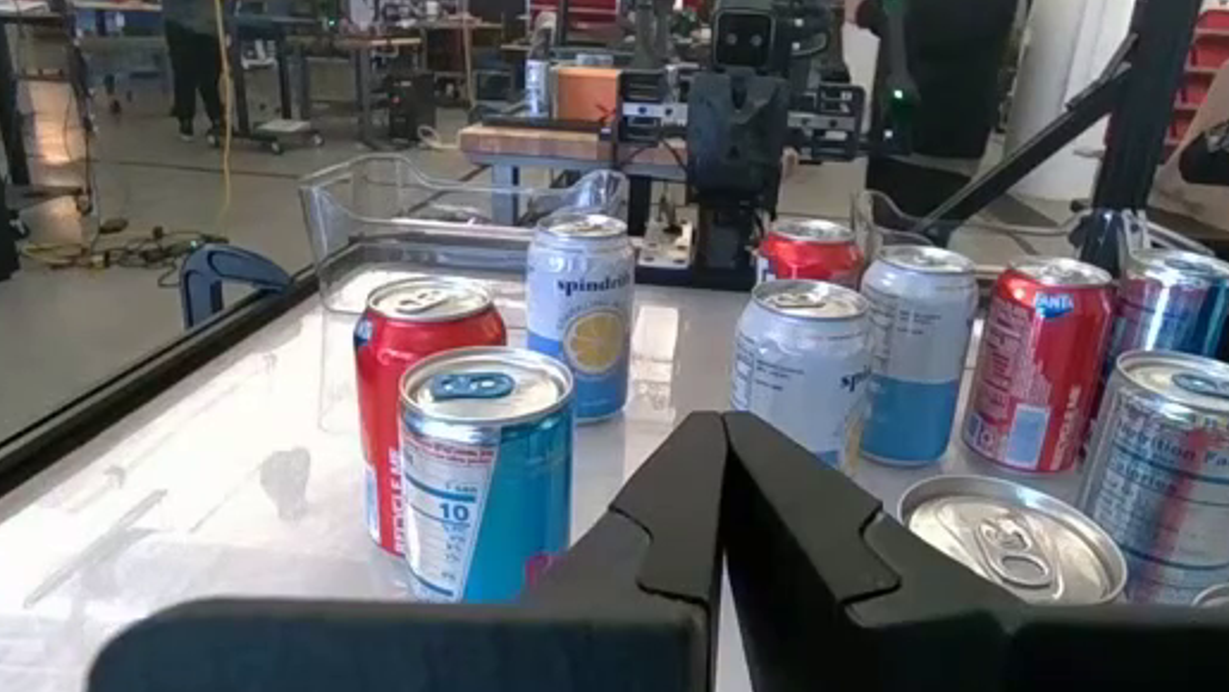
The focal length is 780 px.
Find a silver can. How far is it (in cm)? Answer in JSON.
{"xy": [805, 328], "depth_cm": 34.8}
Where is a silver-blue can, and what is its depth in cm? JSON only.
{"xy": [488, 394], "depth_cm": 23.2}
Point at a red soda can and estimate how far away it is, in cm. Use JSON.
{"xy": [810, 249], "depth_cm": 47.8}
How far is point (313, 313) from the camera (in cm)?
63.7
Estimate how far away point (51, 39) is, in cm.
396.2
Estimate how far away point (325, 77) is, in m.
4.619
